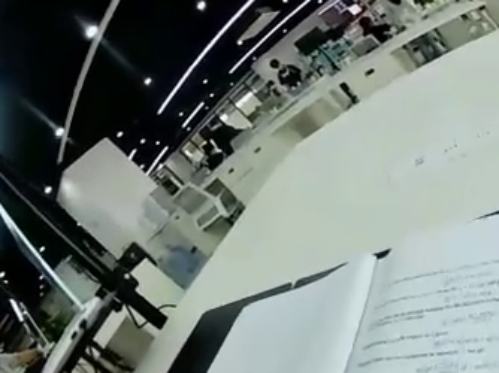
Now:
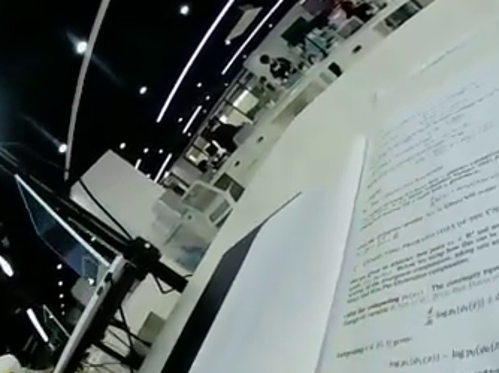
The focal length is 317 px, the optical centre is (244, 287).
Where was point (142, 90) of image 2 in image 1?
[147, 81]
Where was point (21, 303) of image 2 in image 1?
[0, 295]
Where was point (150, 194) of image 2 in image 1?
[140, 189]
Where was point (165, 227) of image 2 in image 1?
[151, 224]
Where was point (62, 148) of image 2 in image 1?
[58, 132]
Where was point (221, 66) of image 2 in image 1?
[230, 65]
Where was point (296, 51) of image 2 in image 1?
[307, 60]
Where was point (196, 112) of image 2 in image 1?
[198, 108]
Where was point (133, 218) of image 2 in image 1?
[120, 212]
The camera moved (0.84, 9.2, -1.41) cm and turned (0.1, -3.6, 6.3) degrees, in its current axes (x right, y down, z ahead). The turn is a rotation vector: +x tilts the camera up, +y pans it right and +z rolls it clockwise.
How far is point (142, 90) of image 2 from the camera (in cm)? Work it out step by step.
In image 1: (147, 81)
Lens distortion: too large to triangulate
Depth by eye ≈ 408.7 cm
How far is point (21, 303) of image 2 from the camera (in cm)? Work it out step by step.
In image 1: (0, 295)
Lens distortion: too large to triangulate
Depth by eye ≈ 141.9 cm
